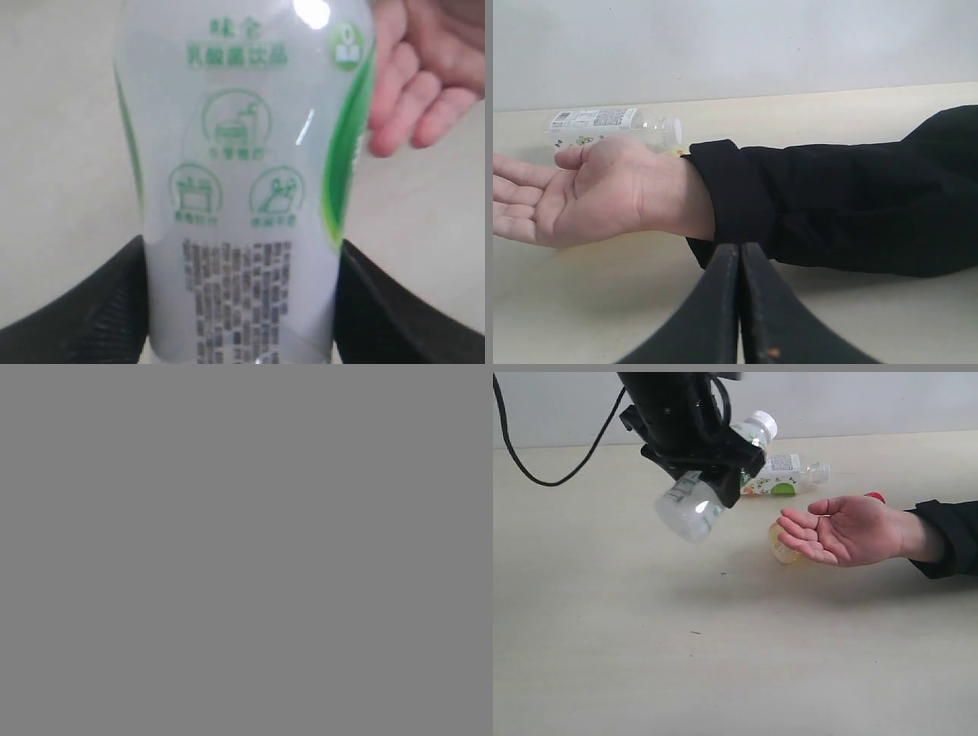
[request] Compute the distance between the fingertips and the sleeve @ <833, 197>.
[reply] 17.6 cm
